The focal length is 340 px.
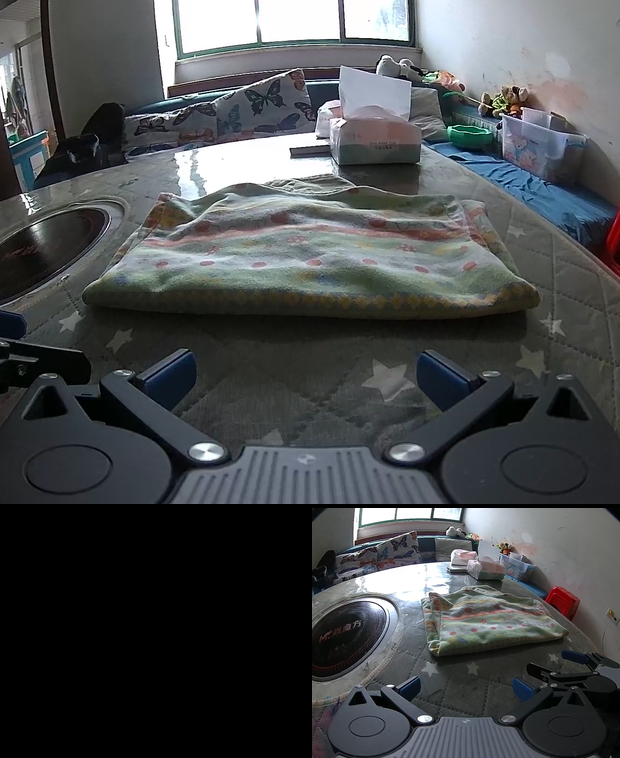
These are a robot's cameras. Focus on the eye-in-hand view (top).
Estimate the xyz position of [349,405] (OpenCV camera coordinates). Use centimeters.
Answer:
(1.9, 7.3, 15.0)

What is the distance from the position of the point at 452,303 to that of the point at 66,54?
2.57 metres

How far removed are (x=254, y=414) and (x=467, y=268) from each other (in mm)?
159

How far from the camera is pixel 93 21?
150.0cm

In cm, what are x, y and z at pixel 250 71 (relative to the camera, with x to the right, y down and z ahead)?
(-47.4, -145.9, 244.6)

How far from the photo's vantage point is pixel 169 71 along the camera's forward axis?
205.5 centimetres

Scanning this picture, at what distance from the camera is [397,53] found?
255.2cm

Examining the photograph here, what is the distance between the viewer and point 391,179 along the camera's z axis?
413mm

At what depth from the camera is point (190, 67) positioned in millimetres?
2339

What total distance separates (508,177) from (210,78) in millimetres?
2247

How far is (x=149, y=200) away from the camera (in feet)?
1.34

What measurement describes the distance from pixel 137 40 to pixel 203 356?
2.30 meters

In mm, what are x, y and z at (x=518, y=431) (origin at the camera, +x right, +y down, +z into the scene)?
(43, 36, 53)

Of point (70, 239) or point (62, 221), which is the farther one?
point (62, 221)

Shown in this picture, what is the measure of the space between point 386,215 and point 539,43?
75.64 inches

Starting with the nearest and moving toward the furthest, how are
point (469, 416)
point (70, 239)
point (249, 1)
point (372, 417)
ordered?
point (469, 416)
point (372, 417)
point (70, 239)
point (249, 1)

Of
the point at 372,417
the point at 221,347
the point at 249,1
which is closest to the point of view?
the point at 372,417

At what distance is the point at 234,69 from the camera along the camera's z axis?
241.7cm

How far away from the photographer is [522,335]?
177 mm

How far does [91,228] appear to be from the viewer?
35.3 cm

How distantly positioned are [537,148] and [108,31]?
254.4 centimetres

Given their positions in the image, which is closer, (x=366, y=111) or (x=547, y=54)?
(x=366, y=111)

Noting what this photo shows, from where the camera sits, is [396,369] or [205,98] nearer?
[396,369]
